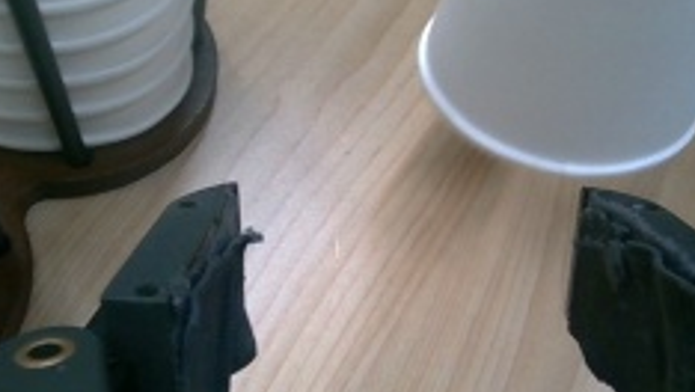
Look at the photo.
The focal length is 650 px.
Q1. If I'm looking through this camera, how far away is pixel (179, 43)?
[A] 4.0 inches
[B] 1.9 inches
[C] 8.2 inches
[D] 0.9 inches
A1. C

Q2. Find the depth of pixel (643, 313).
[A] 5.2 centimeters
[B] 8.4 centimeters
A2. B

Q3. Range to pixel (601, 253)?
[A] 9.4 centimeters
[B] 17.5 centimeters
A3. A

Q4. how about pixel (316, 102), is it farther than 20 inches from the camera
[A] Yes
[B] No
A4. B

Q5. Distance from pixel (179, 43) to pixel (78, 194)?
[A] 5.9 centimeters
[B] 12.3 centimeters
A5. A

